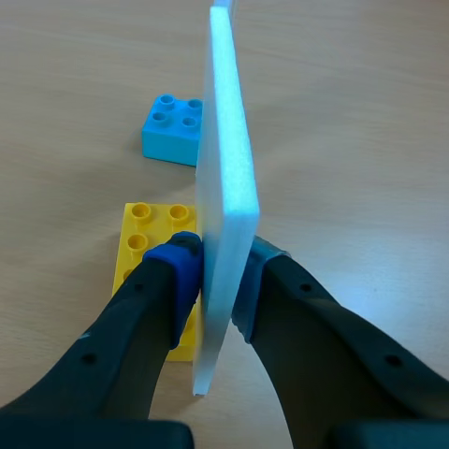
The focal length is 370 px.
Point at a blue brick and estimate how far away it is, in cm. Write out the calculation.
Pixel: (172, 127)
Endpoints: (166, 160), (177, 99)
Size in the image = sqrt((177 - 166)^2 + (160 - 99)^2) = 62 px
Physical size ≈ 3.4 cm
Depth = focal length * physical size / size in the image = 370 * 3.4 / 62 = 20.3 cm
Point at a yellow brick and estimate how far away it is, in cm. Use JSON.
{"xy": [138, 228], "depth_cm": 15.2}
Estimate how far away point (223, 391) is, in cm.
13.7
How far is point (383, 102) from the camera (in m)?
0.24
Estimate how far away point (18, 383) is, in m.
0.13
